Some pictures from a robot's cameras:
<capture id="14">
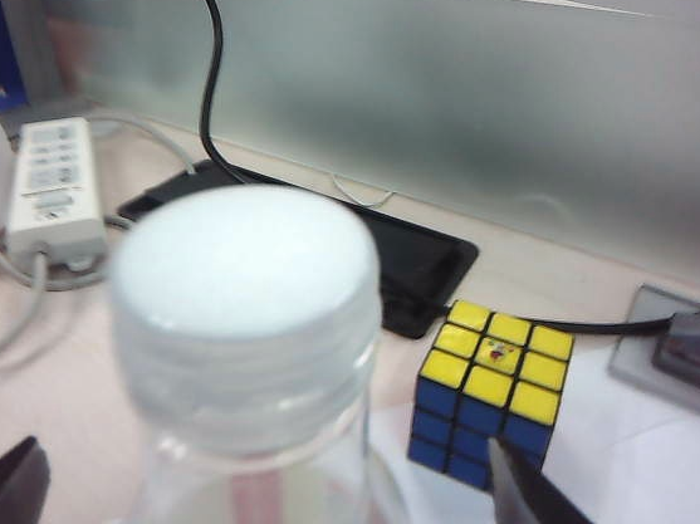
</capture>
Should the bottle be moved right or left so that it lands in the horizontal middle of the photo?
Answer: right
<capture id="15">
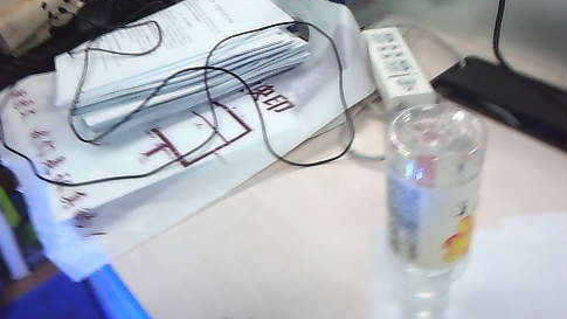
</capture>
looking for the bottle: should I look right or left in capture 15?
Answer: right
